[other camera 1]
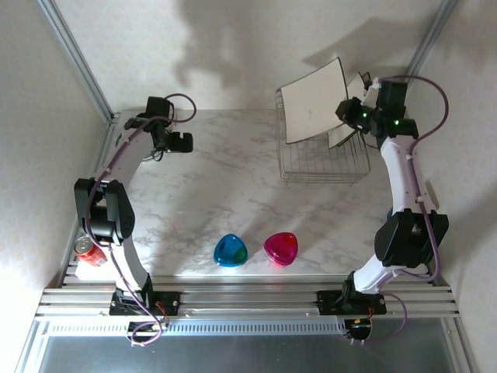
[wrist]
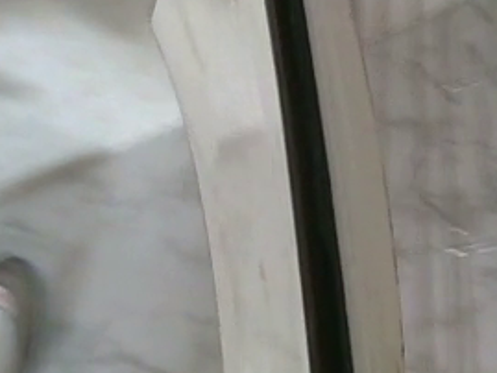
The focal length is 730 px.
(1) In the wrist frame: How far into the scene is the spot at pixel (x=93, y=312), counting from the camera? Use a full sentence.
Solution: The distance from the camera to the spot at pixel (x=93, y=312) comes out to 70.0 cm.
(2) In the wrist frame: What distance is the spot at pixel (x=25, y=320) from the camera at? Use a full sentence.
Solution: Along the camera's viewing axis, the spot at pixel (x=25, y=320) is 70.9 cm out.
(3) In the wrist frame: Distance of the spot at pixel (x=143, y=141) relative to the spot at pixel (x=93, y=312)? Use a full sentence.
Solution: A string stretched from the spot at pixel (x=93, y=312) to the spot at pixel (x=143, y=141) would measure 16.8 cm.
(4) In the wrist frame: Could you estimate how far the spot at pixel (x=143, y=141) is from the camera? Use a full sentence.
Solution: Measured from the camera, the spot at pixel (x=143, y=141) is 73.4 cm away.
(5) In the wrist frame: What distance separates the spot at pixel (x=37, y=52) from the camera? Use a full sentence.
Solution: Relative to the camera, the spot at pixel (x=37, y=52) sits at a depth of 59.4 cm.
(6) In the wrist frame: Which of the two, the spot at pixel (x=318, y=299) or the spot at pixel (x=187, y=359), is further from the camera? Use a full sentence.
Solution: Comparing how far the spot at pixel (x=318, y=299) and the spot at pixel (x=187, y=359) are from the camera, the farther is the spot at pixel (x=187, y=359).
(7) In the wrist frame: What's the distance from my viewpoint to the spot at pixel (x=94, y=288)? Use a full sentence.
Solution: The spot at pixel (x=94, y=288) appears at a camera distance of 71.1 cm.
